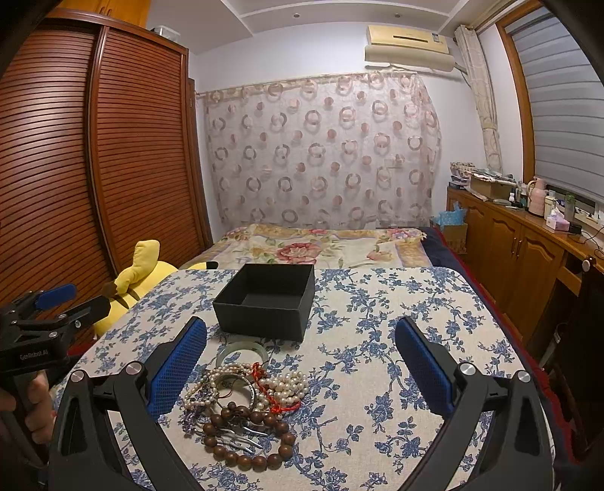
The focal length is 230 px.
Of the spot at pixel (298,79) and the spot at pixel (223,136), which sits deeper in the scene?

spot at pixel (223,136)

Can you tell how far the spot at pixel (377,214) is from the camera (metres)? A rough figure will do.

2.1

Nearer to camera: the spot at pixel (189,257), or the spot at pixel (336,218)?

spot at pixel (189,257)

